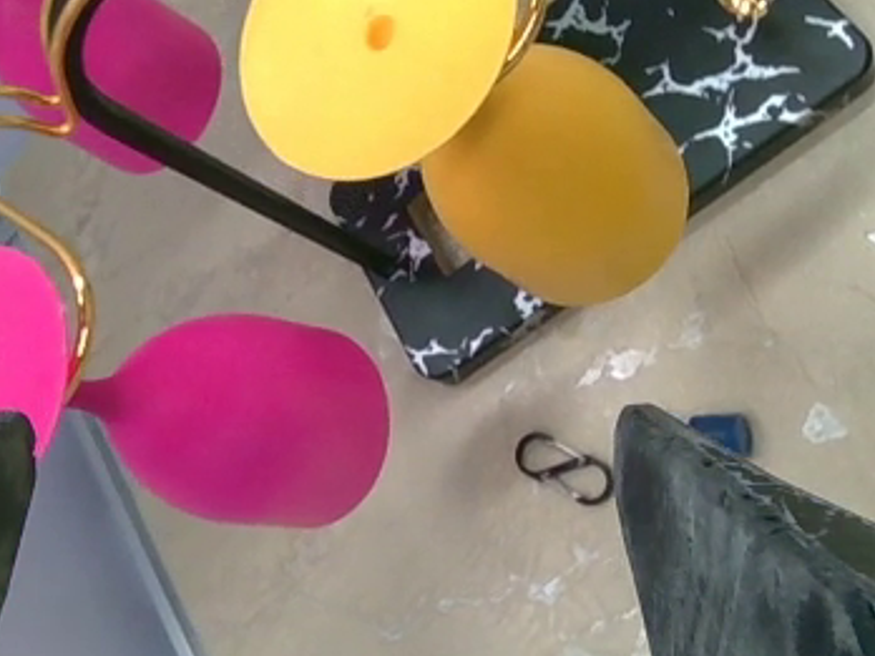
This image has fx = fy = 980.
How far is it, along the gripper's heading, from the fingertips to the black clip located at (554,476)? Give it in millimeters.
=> About 162 millimeters.
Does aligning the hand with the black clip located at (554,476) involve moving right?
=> Yep.
